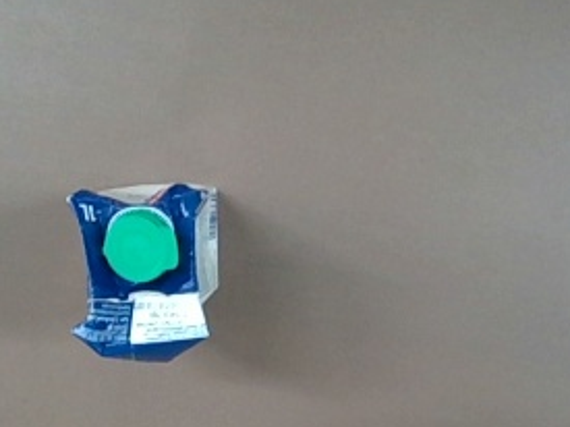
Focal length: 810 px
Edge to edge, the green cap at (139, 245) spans 0.033 meters.
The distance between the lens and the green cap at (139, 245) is 0.359 meters.
